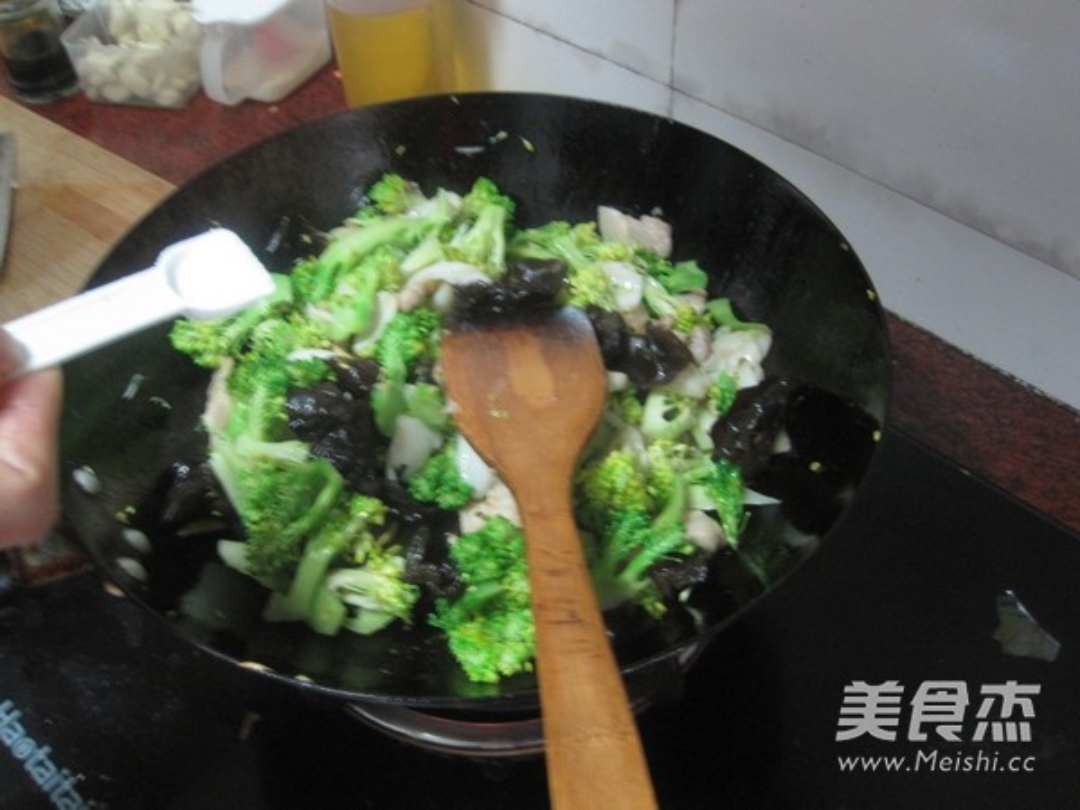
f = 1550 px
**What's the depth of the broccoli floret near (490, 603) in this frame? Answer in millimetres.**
554 millimetres

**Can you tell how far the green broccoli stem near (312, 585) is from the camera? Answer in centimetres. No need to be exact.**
56 centimetres

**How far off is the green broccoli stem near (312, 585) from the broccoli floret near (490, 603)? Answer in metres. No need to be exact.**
0.07 metres

